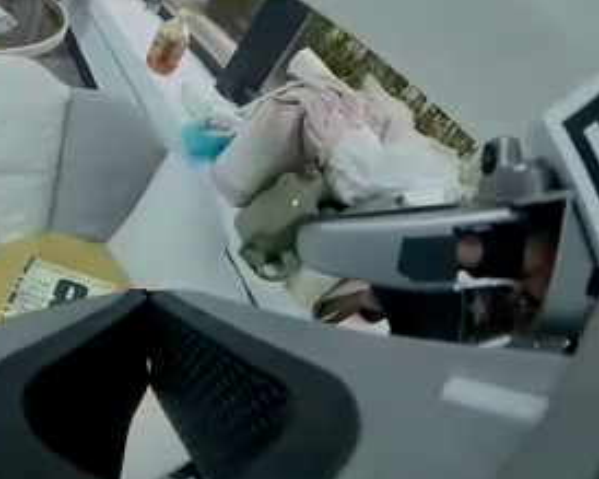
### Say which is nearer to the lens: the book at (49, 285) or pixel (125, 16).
book at (49, 285)

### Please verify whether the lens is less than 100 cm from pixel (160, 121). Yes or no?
yes

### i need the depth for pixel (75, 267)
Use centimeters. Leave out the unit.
55.2

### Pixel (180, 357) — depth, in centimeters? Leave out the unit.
9.8

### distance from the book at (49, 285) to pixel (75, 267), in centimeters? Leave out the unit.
11.2

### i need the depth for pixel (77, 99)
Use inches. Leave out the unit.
20.1

